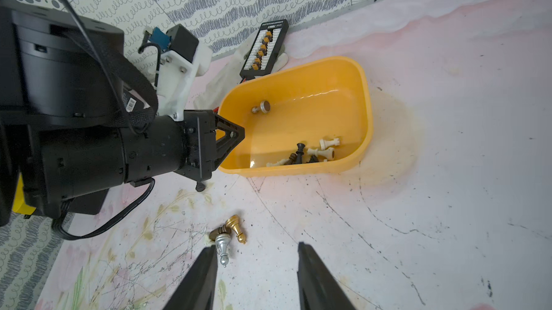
Input: Find the left/right offset of the gold-brown-silver trio seen at (228, 235) relative to the tips of the gripper.
Output: 0.043 m left
Input: how far till the fingertips are even with the gold-brown-silver trio seen at (228, 235)
Output: about 0.169 m
